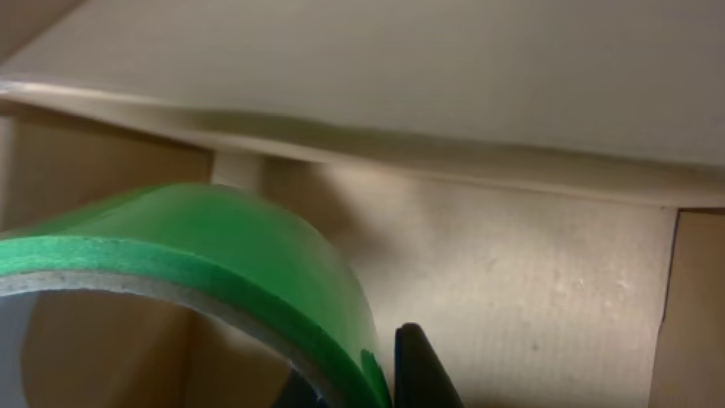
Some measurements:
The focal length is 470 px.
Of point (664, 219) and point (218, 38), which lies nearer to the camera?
point (218, 38)
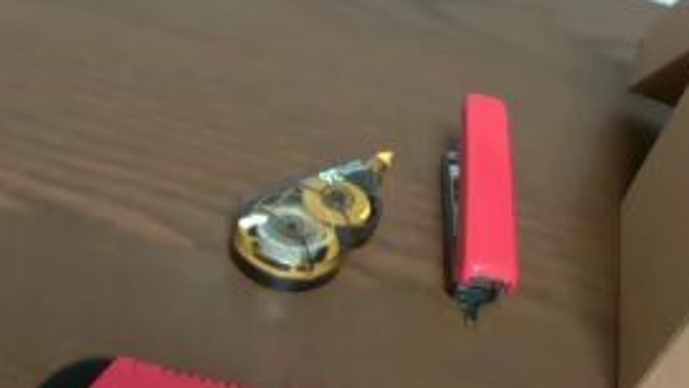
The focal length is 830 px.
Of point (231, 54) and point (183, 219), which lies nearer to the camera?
point (183, 219)
